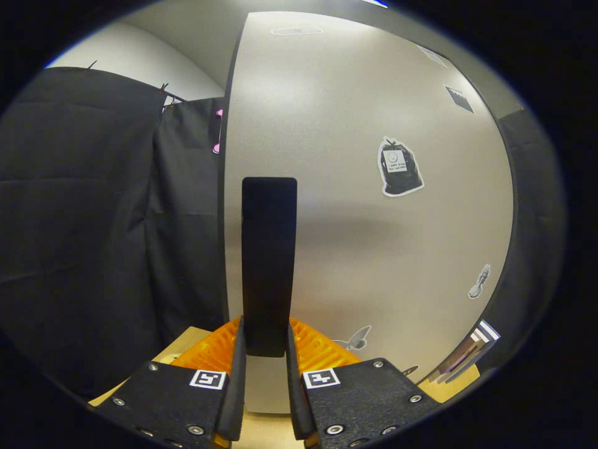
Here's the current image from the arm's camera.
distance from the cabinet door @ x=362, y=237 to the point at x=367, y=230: 0.3 inches.
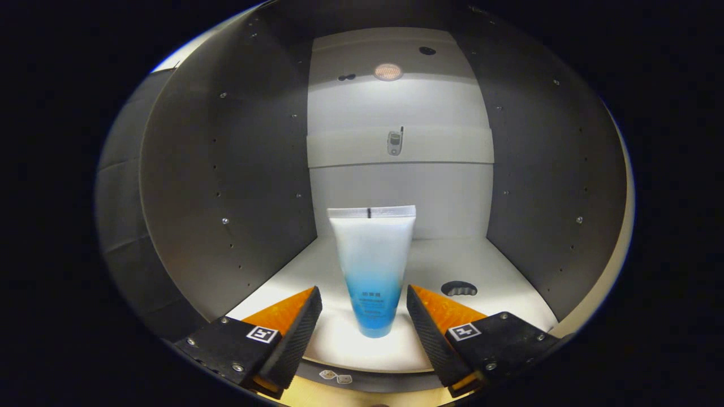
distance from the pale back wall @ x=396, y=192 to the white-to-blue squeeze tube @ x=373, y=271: 8.8 inches.
